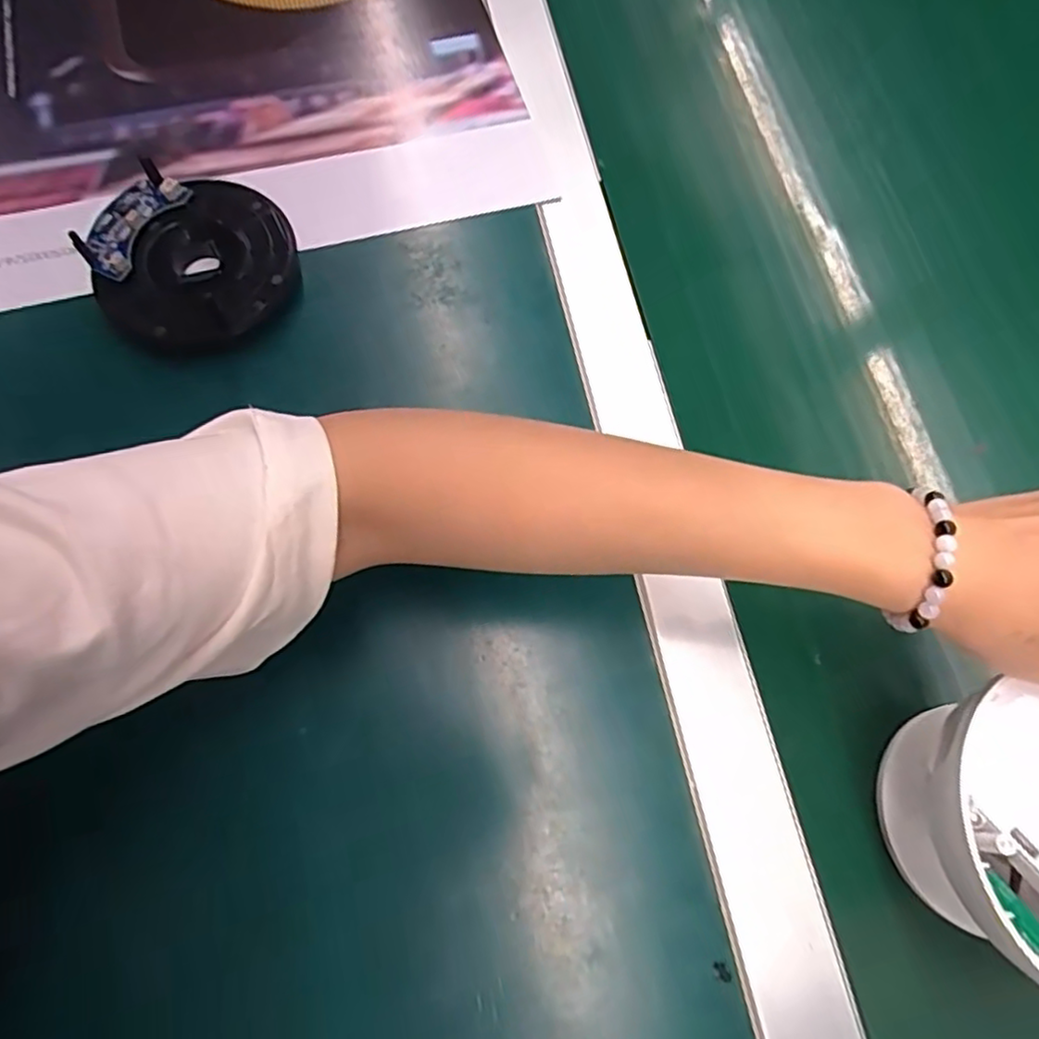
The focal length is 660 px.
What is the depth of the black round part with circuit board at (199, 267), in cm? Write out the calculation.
Edge pixels: (69, 237), (295, 237)
Real span ~ 11.9 cm
Span in the image = 295 - 69 = 226 px
Distance from the camera = focal length * real span / span in the image = 660 * 11.9 / 226 = 34.8 cm
